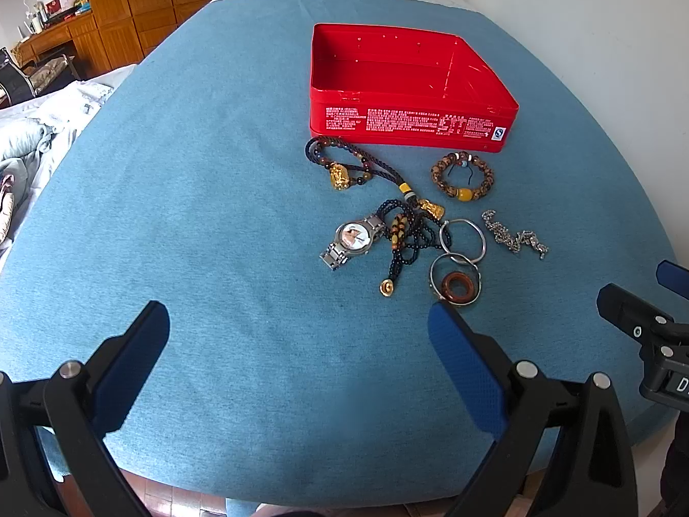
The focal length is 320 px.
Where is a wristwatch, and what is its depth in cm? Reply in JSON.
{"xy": [356, 236], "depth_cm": 24.7}
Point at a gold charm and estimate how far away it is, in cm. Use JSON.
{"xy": [339, 176], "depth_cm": 29.7}
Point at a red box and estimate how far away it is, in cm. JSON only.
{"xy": [381, 84], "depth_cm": 42.2}
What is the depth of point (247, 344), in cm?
21.1
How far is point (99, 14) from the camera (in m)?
1.70
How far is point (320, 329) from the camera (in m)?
0.22
